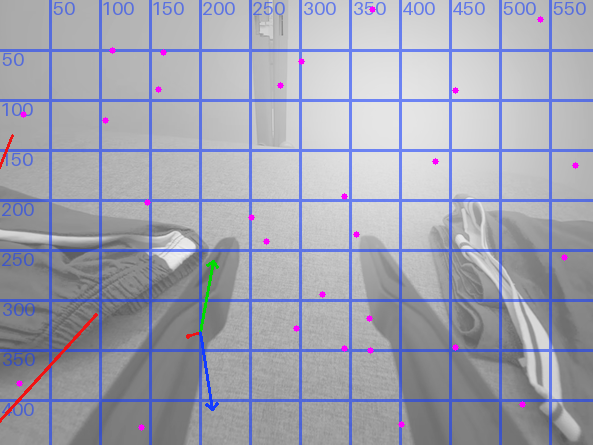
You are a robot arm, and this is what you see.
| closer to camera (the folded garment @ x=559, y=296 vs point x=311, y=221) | The folded garment @ x=559, y=296 |
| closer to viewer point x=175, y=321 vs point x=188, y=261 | Point x=175, y=321 |
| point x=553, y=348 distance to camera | 17 centimetres |
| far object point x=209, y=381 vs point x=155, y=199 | Point x=155, y=199 |
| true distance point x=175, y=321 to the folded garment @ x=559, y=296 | 24 centimetres |
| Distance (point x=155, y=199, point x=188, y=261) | 11 centimetres |
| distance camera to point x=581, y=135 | 62 centimetres |
